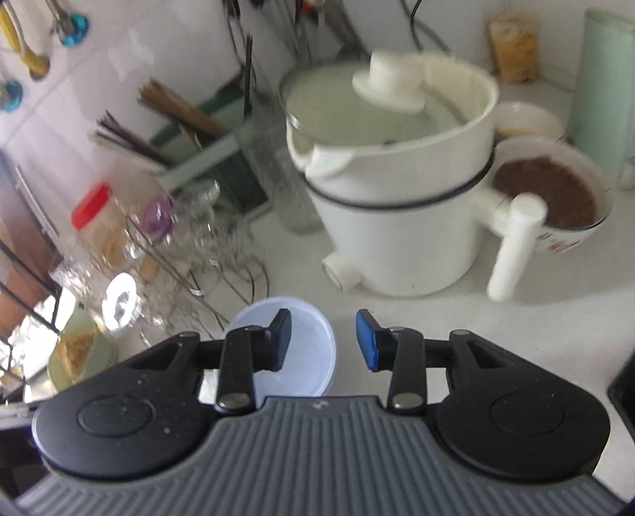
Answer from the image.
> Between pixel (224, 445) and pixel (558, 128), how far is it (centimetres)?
45.5 cm
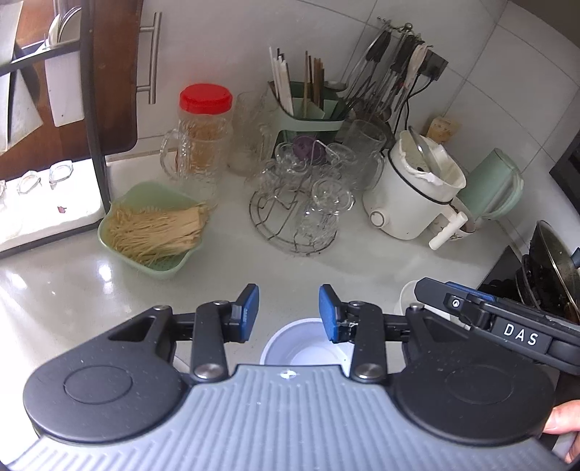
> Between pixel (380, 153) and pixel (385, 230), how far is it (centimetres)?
16.1 cm
